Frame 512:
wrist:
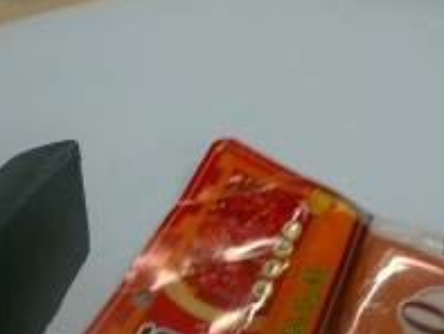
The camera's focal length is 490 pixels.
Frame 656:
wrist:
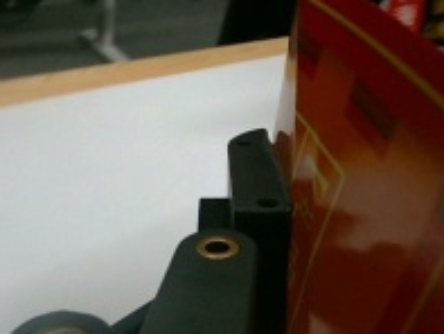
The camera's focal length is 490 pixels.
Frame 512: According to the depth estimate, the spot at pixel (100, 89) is 30.6 centimeters from the camera.
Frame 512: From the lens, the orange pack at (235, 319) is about 19.2 centimeters away.
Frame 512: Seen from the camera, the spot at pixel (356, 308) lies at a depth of 18.7 centimeters.
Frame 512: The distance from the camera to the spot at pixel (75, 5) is 37.4 centimeters.
